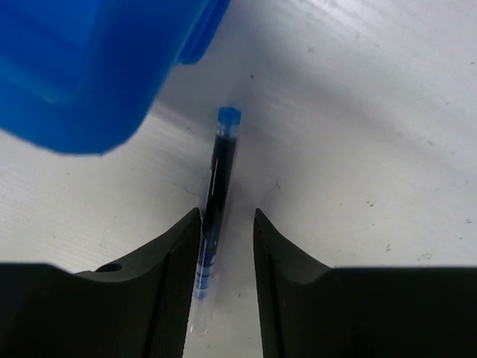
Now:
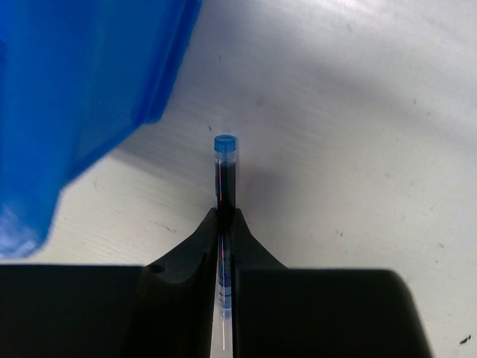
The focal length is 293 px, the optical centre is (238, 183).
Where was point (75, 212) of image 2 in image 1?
[80, 167]
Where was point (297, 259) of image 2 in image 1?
[319, 227]
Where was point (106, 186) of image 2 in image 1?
hidden
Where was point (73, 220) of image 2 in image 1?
[77, 176]
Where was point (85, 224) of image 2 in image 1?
[90, 181]
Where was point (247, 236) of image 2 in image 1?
on the gripper
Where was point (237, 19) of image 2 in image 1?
out of view
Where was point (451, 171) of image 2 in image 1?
out of view
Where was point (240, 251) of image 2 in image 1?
on the gripper
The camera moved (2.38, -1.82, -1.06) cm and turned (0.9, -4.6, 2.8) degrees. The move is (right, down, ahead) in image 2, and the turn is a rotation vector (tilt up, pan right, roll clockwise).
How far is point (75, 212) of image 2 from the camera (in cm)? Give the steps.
In image 1: (80, 167)
Lens distortion: small
Without the rotation = (80, 167) rotated by (-0.9, 4.6, -2.8) degrees = (109, 179)
Parallax in x = 109 - 75 = 34 px
Pixels from centre = 109 - 238 = -129 px
Depth = (focal length * move right - pixels from centre * move ahead) / parallax = (293 * 2.38 - (-129) * (-1.06)) / 34 = (697.34 - 136.74) / 34 = 560.6 / 34 = 16.5 cm
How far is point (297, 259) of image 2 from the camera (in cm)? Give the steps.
In image 1: (319, 227)
Lens distortion: small
Without the rotation = (319, 227) rotated by (-0.9, 4.6, -2.8) degrees = (347, 228)
Parallax in x = 347 - 297 = 50 px
Pixels from centre = 347 - 238 = 109 px
Depth = (focal length * move right - pixels from centre * move ahead) / parallax = (293 * 2.38 - 109 * (-1.06)) / 50 = (697.34 - (-115.54)) / 50 = 812.88 / 50 = 16.3 cm
